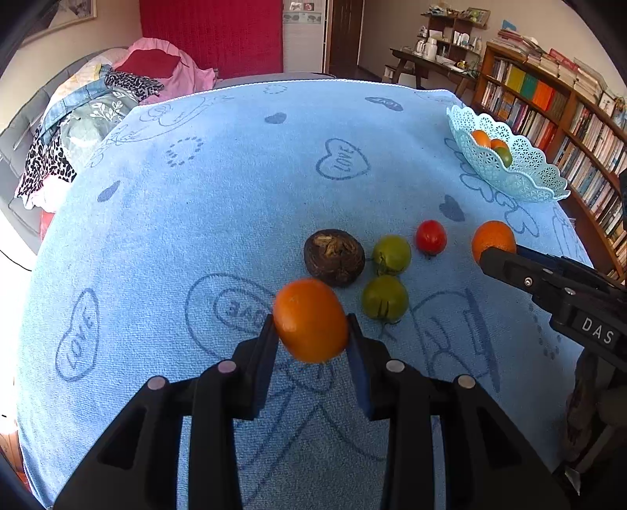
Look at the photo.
Seen from the camera, the spot at [220, 224] lies at a depth of 18.2 cm.
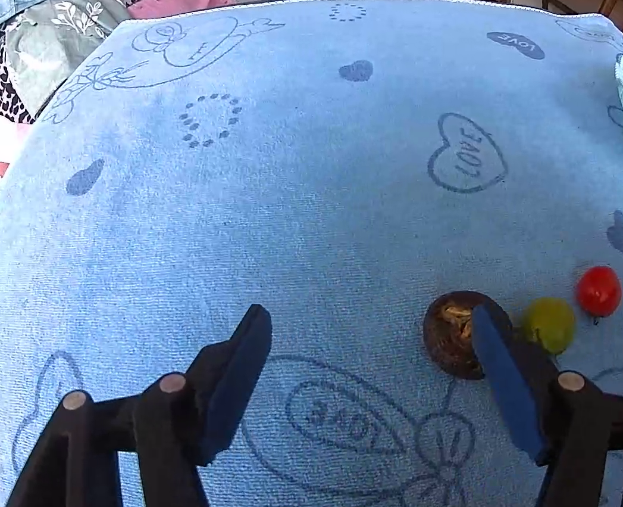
Seen from the camera, the spot at [481, 413] lies at a depth of 14.0 cm.
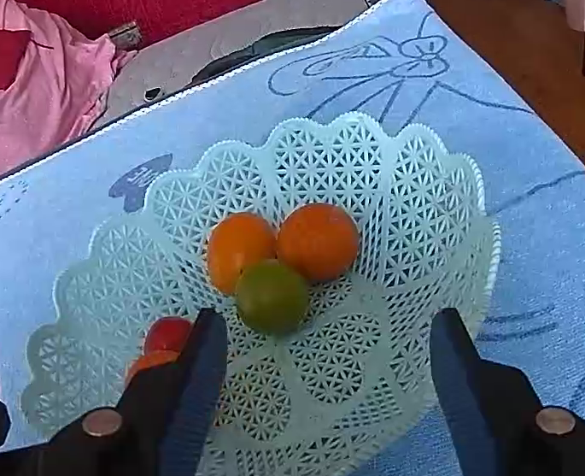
Seen from the camera, the spot at [582, 435] lies at a depth of 7.3 cm.
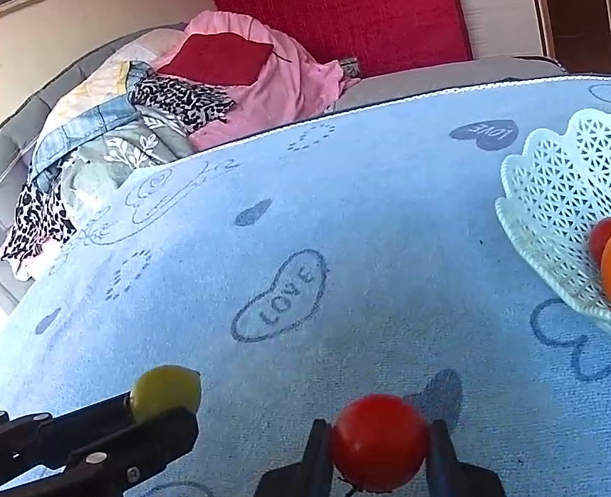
Seen from the camera, the spot at [167, 145] lies at a depth of 115.6 cm.
